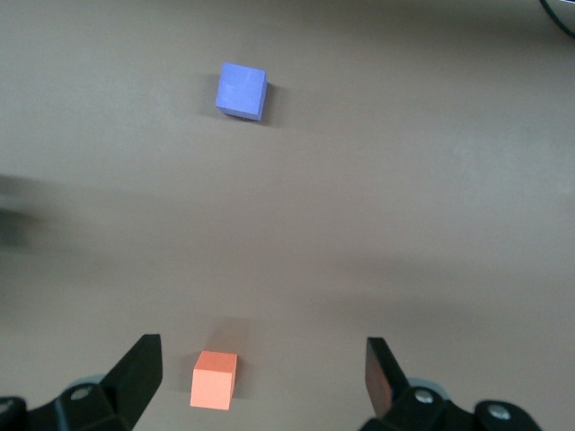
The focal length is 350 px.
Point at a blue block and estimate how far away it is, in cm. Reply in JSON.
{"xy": [243, 87], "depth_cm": 47.6}
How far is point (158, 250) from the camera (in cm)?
56.2
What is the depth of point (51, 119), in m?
0.53
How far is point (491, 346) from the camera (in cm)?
59.1
